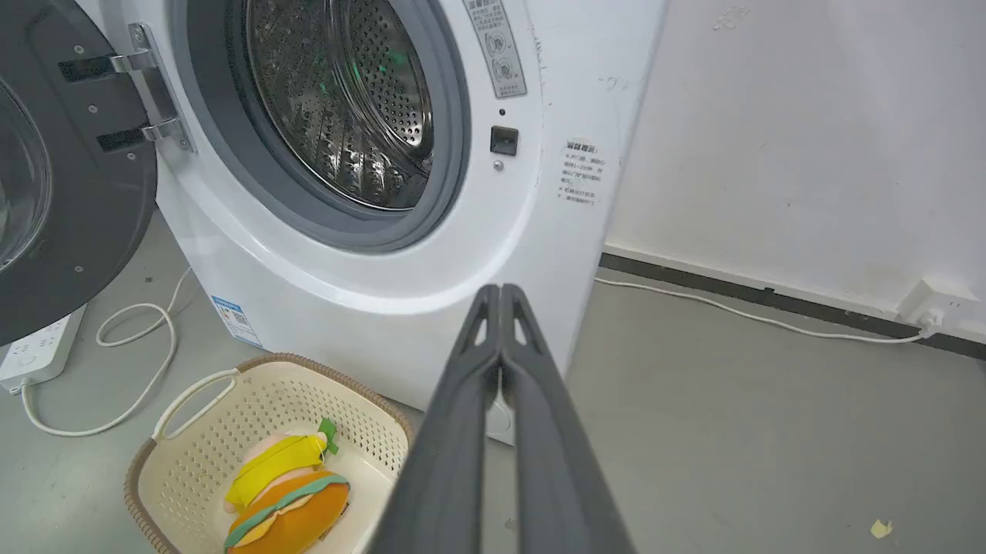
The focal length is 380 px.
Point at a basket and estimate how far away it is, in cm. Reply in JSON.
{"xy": [286, 391], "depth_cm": 56.4}
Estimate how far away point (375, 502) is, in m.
0.519
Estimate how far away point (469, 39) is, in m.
0.274
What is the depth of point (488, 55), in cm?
27.5
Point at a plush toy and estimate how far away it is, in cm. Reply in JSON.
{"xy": [289, 495], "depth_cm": 44.2}
